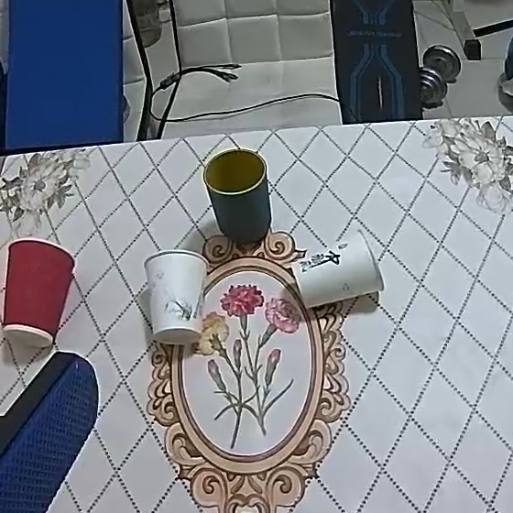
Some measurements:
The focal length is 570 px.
Suppose the red cup located at (38, 278) gets nudged to the right in the picture; would it end up more centred?
=> yes
Suppose the red cup located at (38, 278) got nudged directly toward the green cup located at (235, 179). Would it move to the left or right in the image?
=> right
